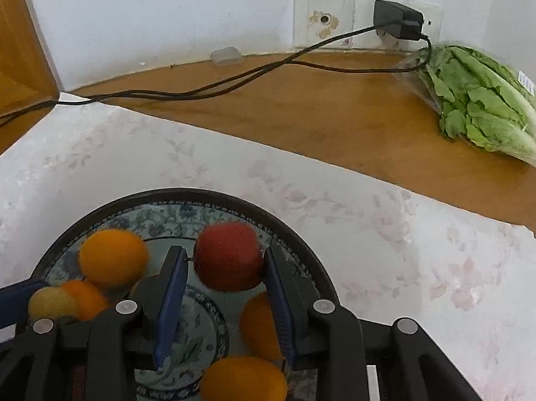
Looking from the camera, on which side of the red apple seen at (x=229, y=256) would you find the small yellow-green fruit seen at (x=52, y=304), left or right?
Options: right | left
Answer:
left
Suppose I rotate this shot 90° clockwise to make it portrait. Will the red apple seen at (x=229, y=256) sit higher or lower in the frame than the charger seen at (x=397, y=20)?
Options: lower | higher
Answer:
higher
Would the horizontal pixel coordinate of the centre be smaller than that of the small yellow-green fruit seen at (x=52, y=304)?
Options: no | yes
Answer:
no
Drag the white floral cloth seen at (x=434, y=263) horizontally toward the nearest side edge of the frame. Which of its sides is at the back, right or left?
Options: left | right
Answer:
left
